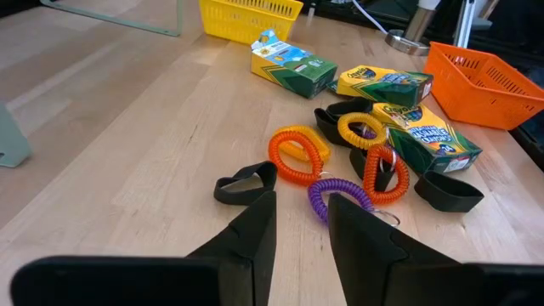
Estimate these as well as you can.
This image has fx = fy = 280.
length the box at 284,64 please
13.2 centimetres

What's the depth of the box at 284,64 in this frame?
41.0 centimetres

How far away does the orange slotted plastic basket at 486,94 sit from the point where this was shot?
40.4 centimetres

